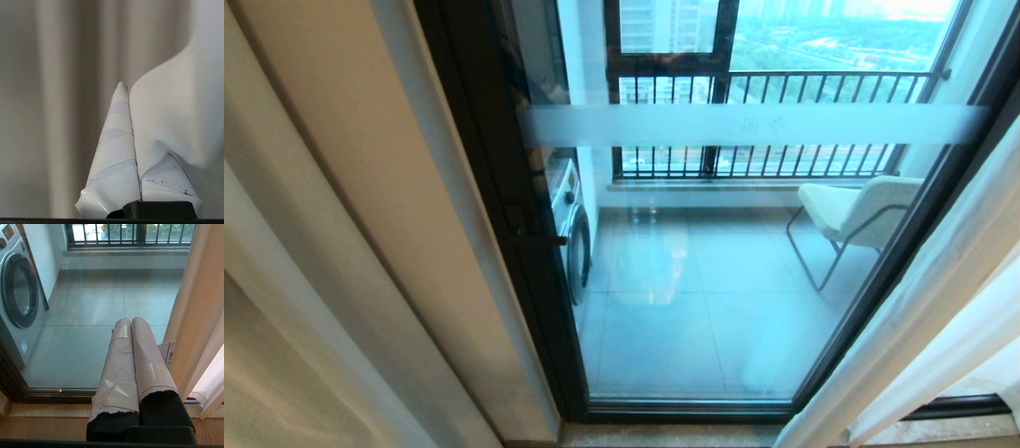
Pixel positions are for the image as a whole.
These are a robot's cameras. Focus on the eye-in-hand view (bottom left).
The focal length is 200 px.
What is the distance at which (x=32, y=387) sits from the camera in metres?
1.248

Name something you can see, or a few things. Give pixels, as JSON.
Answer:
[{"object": "washing machine", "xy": [8, 295]}]

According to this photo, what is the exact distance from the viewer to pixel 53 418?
1.159 m

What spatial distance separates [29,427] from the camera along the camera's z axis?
1.116m

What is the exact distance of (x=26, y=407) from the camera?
1209mm

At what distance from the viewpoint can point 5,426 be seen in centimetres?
112.0

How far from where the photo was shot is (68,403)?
1248mm

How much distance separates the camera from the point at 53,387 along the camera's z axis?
1.247 m

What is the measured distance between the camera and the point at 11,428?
3.642 ft
